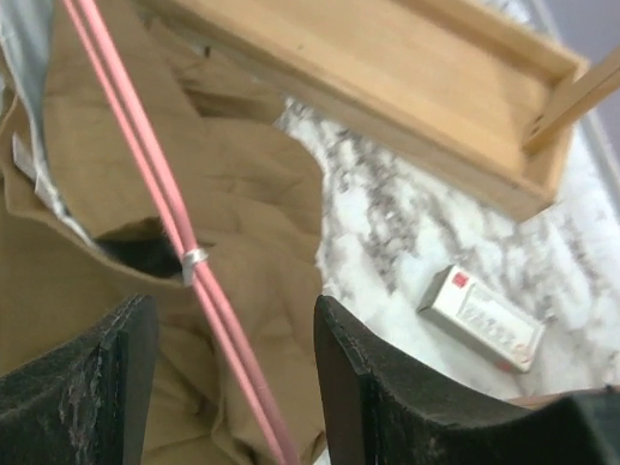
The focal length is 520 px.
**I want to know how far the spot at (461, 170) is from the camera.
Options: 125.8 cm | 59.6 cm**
59.6 cm

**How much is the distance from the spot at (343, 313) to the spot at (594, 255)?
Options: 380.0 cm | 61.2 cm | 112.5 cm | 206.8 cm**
61.2 cm

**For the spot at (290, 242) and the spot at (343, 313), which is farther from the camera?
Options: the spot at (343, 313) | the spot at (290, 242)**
the spot at (290, 242)

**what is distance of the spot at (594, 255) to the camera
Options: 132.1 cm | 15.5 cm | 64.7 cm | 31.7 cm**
64.7 cm

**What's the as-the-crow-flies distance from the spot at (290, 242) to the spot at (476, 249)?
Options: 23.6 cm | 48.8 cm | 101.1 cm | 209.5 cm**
23.6 cm

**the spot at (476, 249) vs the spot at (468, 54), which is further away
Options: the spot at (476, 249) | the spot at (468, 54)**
the spot at (468, 54)

